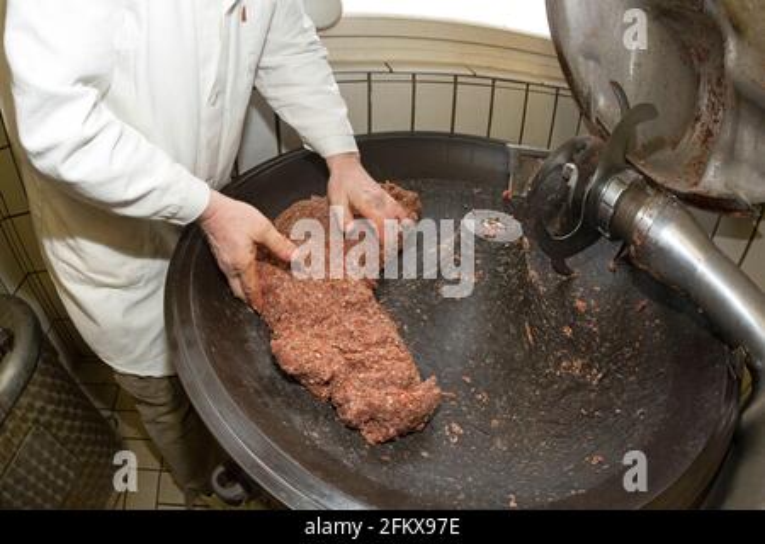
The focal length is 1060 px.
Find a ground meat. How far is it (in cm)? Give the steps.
Location: (344, 340)
Edge pixels: (279, 218), (398, 436)
Apparent span = √((398 − 279)² + (436 − 218)²) = 248 px
Actual span ≈ 38.0 cm
Distance from the camera = focal length × actual span ÷ apparent span = 1060 × 38.0 ÷ 248 = 162.4 cm
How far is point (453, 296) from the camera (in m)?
1.798
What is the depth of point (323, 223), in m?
1.808
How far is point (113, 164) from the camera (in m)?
1.507
